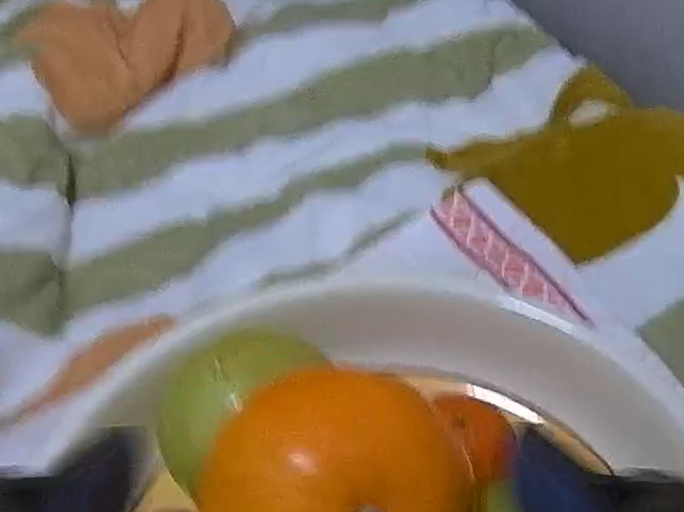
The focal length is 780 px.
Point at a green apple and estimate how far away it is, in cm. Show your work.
Position in the image: (224, 372)
Endpoints: (161, 452), (284, 332)
Apparent span = √((284 - 161)² + (452 - 332)²) = 172 px
True span ≈ 4.7 cm
Depth = focal length × true span / apparent span = 780 × 4.7 / 172 = 21.3 cm
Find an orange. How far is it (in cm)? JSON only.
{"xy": [334, 494], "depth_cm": 13.7}
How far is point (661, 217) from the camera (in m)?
0.436
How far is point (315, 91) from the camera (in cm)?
69.9
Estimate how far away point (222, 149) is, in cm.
66.6
